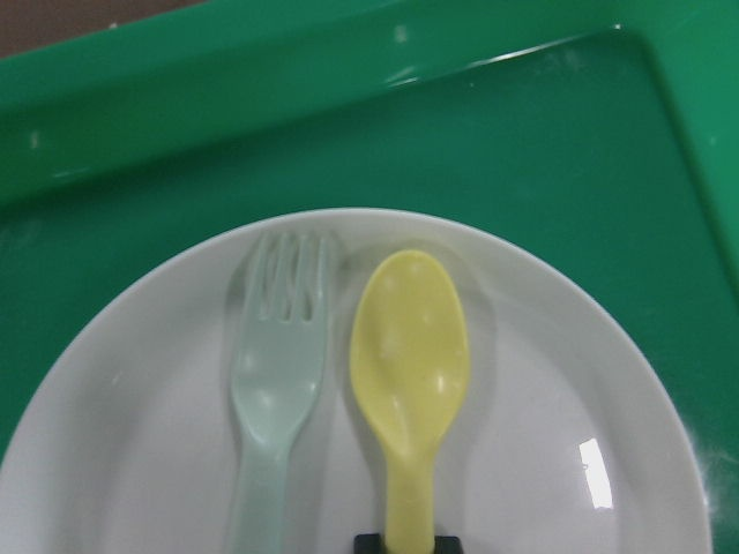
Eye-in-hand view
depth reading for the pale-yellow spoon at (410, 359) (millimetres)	143
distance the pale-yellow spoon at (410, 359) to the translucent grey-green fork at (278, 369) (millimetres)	36
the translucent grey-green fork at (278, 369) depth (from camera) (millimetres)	146
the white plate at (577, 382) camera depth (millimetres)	152
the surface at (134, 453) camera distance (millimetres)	147
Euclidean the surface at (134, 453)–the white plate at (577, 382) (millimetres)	125
